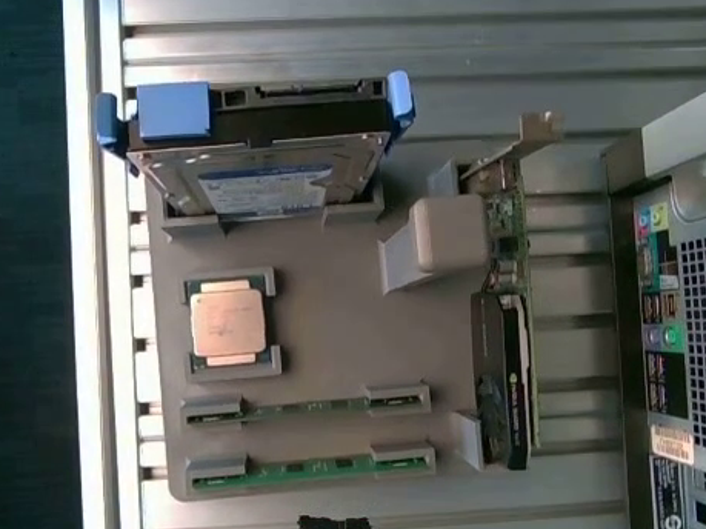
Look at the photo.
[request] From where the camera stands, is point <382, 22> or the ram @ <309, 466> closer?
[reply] the ram @ <309, 466>
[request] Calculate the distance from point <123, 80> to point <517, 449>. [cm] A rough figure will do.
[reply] approx. 32 cm
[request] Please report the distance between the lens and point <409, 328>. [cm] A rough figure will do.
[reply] approx. 38 cm
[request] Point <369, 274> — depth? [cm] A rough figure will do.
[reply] approx. 38 cm
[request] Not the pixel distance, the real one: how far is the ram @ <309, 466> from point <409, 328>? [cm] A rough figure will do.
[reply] approx. 10 cm
